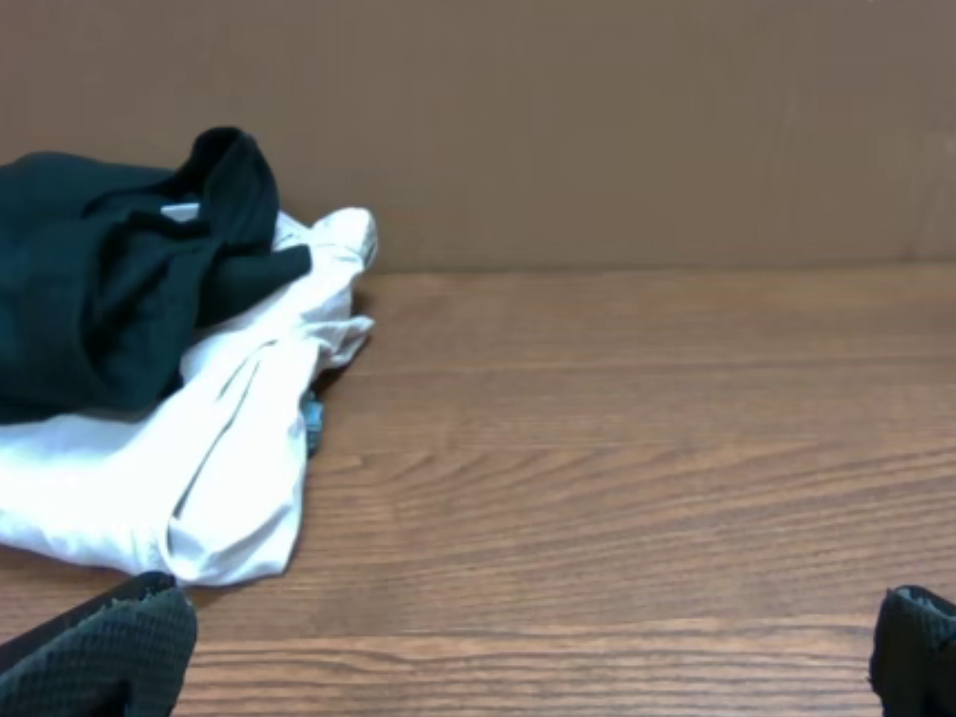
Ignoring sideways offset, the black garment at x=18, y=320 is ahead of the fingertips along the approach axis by 8 in.
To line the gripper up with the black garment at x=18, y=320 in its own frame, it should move 9 in left and 2 in down.
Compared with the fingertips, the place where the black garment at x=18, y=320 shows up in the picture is higher.
